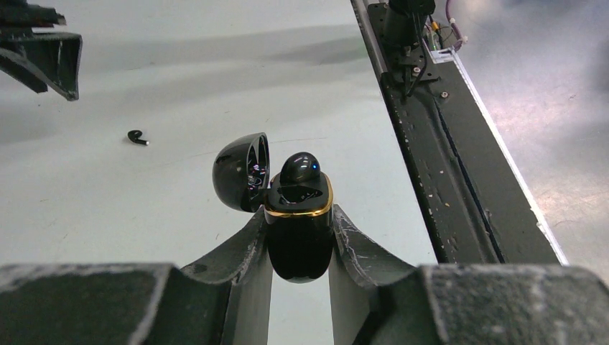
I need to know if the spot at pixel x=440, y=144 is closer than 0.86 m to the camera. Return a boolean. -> True
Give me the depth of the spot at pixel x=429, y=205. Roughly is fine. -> 0.37 m.
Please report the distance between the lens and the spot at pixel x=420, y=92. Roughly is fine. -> 0.46 m.
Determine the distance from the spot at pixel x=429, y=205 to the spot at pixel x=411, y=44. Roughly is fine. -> 0.27 m.
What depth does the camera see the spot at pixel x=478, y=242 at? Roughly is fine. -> 0.34 m.
